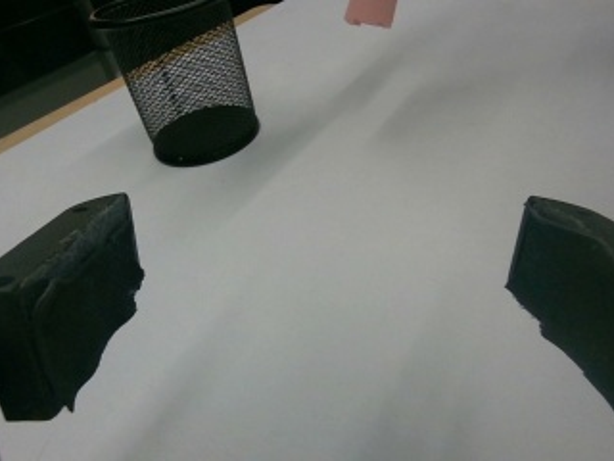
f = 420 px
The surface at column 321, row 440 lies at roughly 0.14 meters from the camera.
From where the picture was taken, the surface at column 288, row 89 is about 0.37 meters away.
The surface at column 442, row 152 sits 0.26 meters from the camera.
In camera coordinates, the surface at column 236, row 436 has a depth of 0.14 meters.
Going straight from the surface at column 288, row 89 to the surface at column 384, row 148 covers 0.14 meters.
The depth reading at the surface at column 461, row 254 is 0.19 meters.
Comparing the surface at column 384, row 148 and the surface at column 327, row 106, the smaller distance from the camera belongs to the surface at column 384, row 148.
